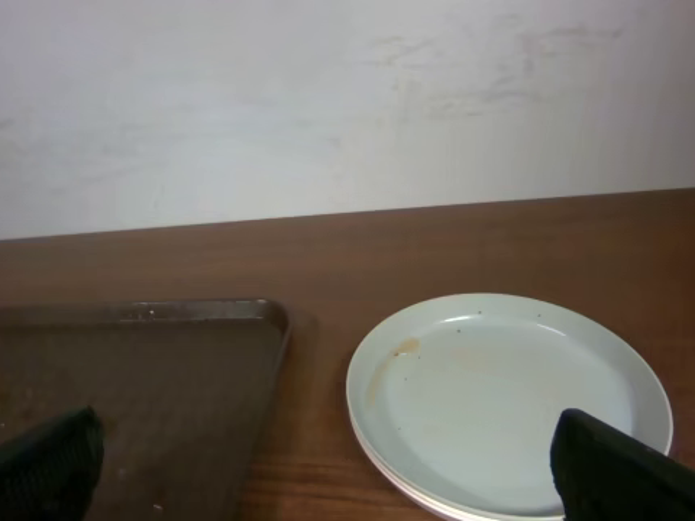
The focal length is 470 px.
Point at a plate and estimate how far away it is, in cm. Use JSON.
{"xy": [471, 368], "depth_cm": 33.4}
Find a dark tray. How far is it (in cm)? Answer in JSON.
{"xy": [170, 363], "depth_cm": 40.0}
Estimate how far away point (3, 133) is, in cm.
64.6
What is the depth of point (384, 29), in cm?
52.3
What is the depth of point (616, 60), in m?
0.505
